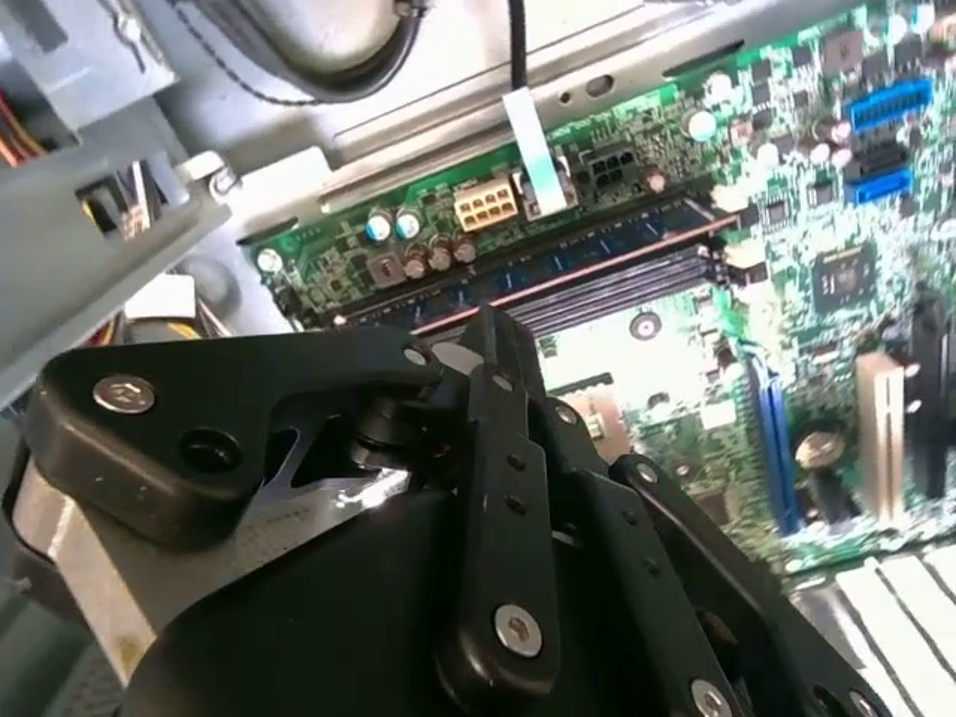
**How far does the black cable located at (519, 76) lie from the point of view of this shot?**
16.9 centimetres

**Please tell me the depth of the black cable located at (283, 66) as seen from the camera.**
18.0 centimetres

